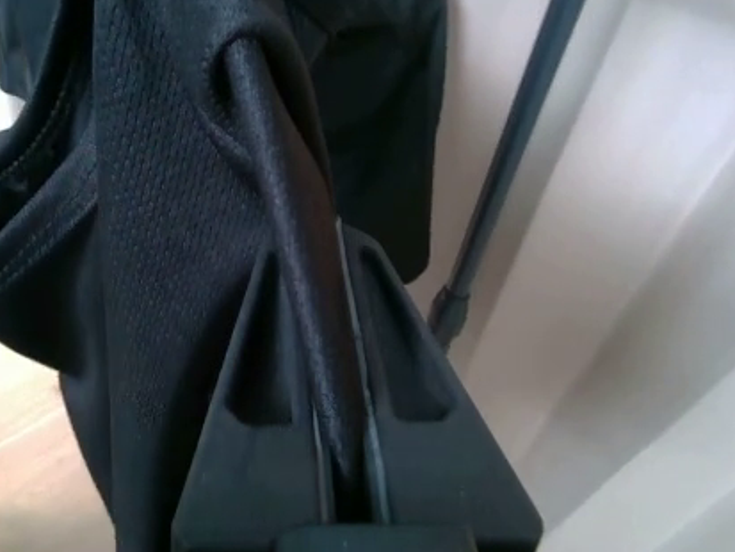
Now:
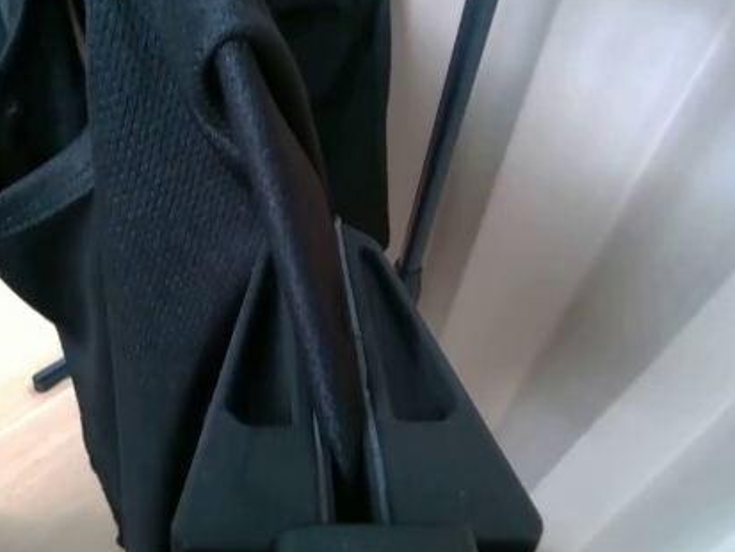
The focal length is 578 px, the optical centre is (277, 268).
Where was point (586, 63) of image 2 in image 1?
[642, 97]
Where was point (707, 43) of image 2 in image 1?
out of view
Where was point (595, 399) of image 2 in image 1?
[630, 435]
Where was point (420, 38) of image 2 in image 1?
[472, 64]
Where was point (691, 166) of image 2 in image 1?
out of view
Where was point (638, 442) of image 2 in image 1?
[673, 482]
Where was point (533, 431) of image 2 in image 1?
[562, 463]
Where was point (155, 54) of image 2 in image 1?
moved
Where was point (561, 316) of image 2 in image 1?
[599, 348]
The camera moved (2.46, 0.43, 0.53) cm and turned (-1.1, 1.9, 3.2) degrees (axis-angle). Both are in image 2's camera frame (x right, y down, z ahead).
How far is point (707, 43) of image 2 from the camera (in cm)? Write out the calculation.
Same point in image 1: out of view, so can't triangulate
Depth by eye ≈ 46.7 cm
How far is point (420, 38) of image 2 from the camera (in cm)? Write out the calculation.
Same point in image 1: (472, 64)
Lens distortion: small
Without the rotation = (472, 64) rotated by (1.1, -1.9, -3.2) degrees = (440, 44)
Parallax in x = 440 − 420 = 20 px
Pixels from centre = 440 − 277 = 163 px
Depth = (focal length × move right − pixels from centre × move ahead) / parallax = (578 × 2.46 − 163 × 0.53) / 20 = (1421.88 − 86.39) / 20 = 1335.49 / 20 = 66.8 cm
